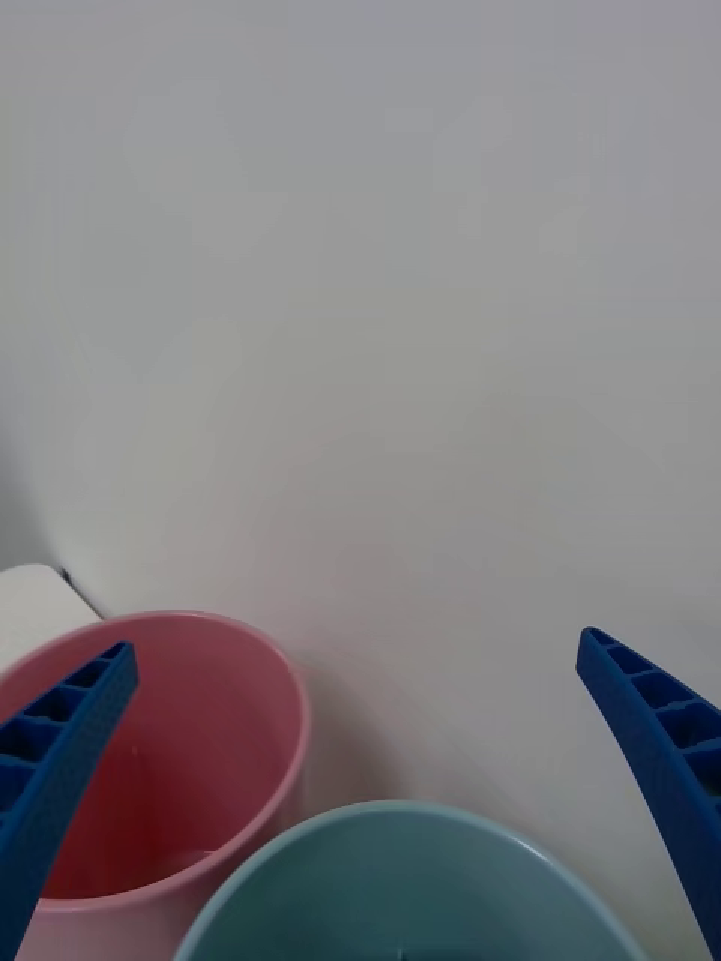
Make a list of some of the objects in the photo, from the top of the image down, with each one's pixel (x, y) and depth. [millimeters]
pink plastic cup: [203, 766]; 385 mm
teal plastic cup: [373, 880]; 255 mm

